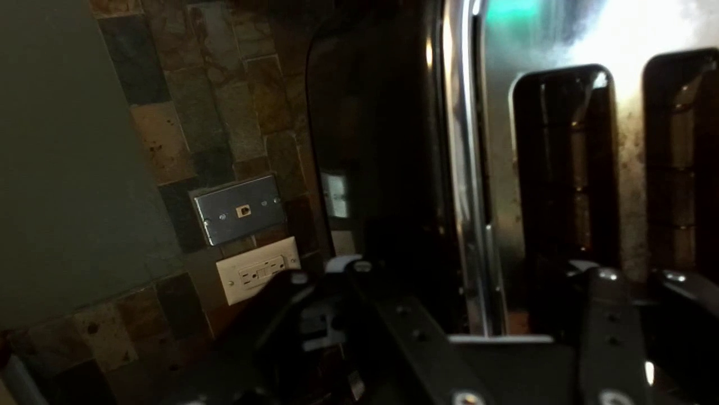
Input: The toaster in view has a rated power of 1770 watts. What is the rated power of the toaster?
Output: The toaster's rated power is 1770 watts.
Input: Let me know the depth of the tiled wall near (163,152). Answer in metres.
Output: 0.527
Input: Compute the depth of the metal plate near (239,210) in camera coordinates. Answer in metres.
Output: 0.590
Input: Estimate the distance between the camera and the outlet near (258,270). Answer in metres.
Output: 0.626
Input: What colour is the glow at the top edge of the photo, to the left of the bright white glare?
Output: Green
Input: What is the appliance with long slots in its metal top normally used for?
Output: It is normally used for toasting slices of bread.
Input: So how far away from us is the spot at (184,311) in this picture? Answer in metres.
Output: 0.595
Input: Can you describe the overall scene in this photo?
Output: A dimly lit view shows a shiny toaster on the right, with long slots in its metal top. Behind it is a wall with multicoloured stone-like tiles and two wall plates, next to a plain greyish-green area. Dark gripper parts fill the bottom of the view.
